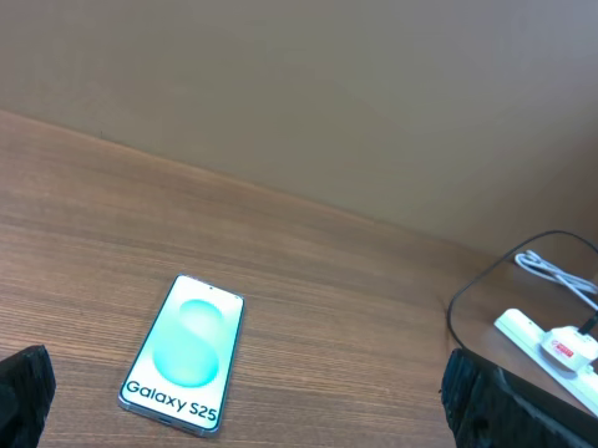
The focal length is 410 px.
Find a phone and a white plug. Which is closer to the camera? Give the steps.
Phone: pixel (172, 391), depth ~ 27.7 cm
White plug: pixel (573, 347), depth ~ 48.0 cm
Compare the depths: 27.7 < 48.0
Closer: phone
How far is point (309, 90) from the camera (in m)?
0.581
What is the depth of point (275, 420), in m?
0.299
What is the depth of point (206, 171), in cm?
62.4
